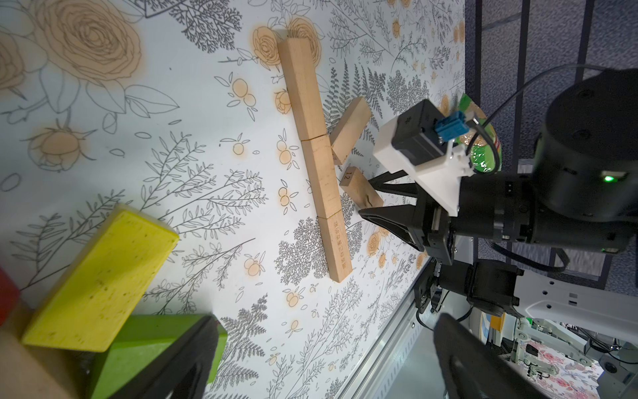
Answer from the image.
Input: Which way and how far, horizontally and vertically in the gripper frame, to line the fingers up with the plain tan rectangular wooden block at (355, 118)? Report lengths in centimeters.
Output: 3.7 centimeters to the right, 5.0 centimeters up.
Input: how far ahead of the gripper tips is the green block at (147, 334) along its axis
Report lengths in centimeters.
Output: 1.6 centimeters.
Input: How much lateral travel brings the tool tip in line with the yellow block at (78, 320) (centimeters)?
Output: 10.8 centimeters to the left.
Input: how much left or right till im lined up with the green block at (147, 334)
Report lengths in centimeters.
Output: 9.6 centimeters to the left.
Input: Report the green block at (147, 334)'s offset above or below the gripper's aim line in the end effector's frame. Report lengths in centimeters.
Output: 3.0 centimeters down.
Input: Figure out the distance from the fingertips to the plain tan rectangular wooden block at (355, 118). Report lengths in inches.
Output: 7.9 inches.
